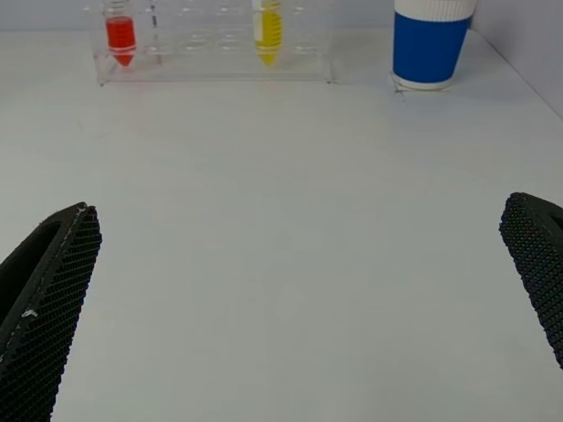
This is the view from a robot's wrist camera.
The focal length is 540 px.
does the camera sit more than 50 inches from pixel x=2, y=53
(yes/no)

no

What's the distance to pixel x=427, y=17 from the camera position in inches?

19.0

What's the range from the camera to pixel x=289, y=369 in inches?

10.2

At what distance from the camera does pixel x=211, y=320 appear in inches?

11.2

Tell me the distance between pixel x=446, y=276 and pixel x=427, y=17. I need it in inches.

10.6

please estimate depth for pixel x=21, y=196
I need it in inches.

14.9

Tell which is farther away: pixel x=73, y=360 or pixel x=446, y=276.

pixel x=446, y=276

